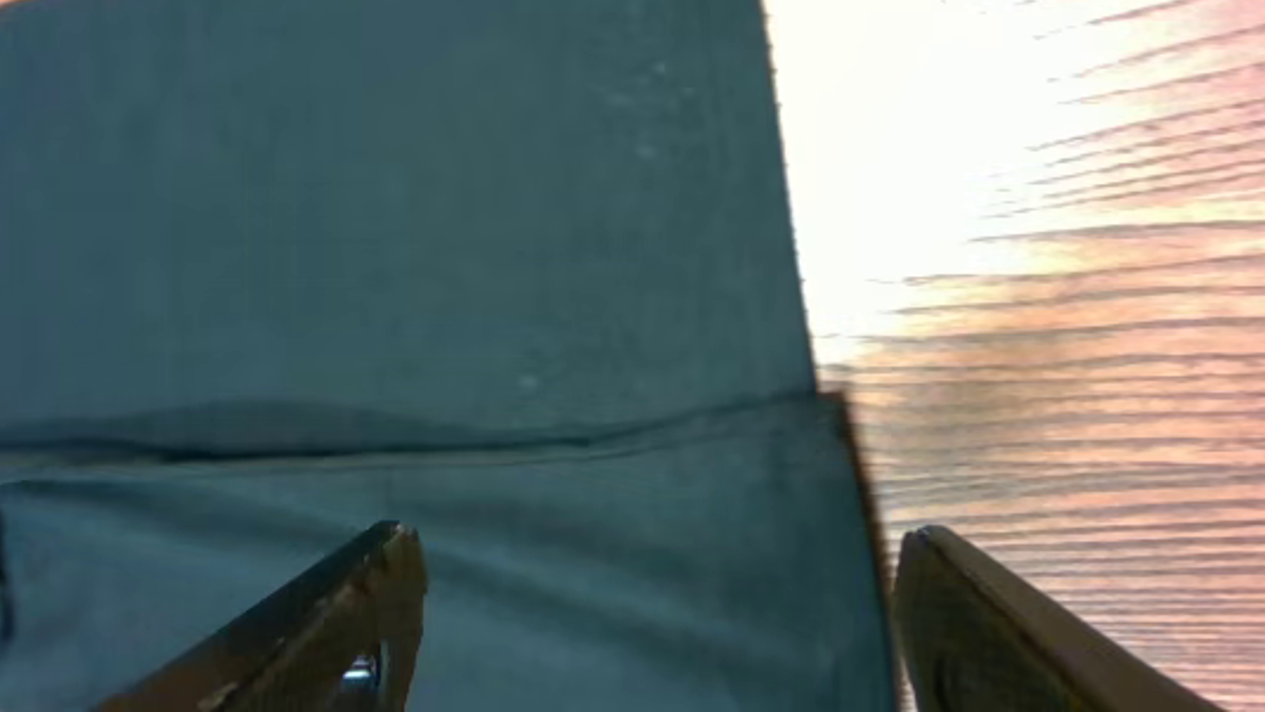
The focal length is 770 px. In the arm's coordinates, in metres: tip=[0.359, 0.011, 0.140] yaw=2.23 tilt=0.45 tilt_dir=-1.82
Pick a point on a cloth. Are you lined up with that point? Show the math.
Cloth: at (351, 261)
Spot straight below the gripper: (799, 357)
Error right in the picture ≈ -0.170 m
Error up in the picture ≈ 0.027 m
Picture right, in the arm's axes = (cos(yaw), sin(yaw)) = (cos(2.23), sin(2.23)) = (-0.612, 0.790)
Picture up, in the arm's axes = (-sin(yaw), cos(yaw)) = (-0.790, -0.612)
Move = error right × picture right + error up × picture up = -0.170 × (-0.612, 0.790) + 0.027 × (-0.790, -0.612) = (0.083, -0.151) m
Goal = tip + move = (0.359, 0.011) + (0.083, -0.151) = (0.442, -0.140) m
Length of the move = √(0.083² + (-0.151)²) = 0.172 m
Lined up (within 0.02 m)? 0.172 ≥ 0.02, so no
